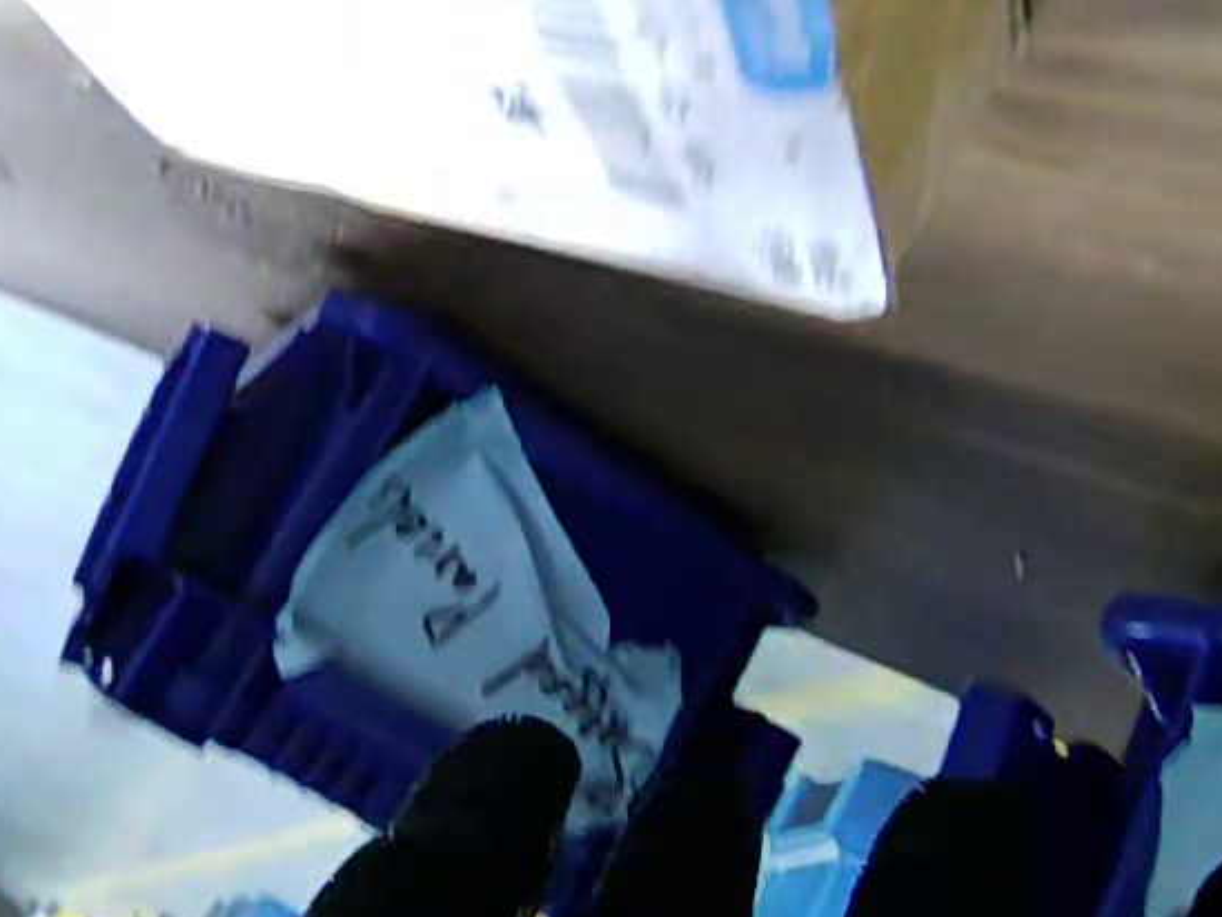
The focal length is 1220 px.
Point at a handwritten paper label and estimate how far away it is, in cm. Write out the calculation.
Position in the image: (448, 602)
Edge pixels: (341, 508), (677, 682)
Size in pixels = √((677 - 341)² + (682 - 508)²) = 378 px
Actual size ≈ 12.1 cm
Distance = focal length · actual size / size in pixels = 1220 · 12.1 / 378 = 39.1 cm
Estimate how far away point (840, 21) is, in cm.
10.7
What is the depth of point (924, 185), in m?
0.139
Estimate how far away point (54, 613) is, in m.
0.763
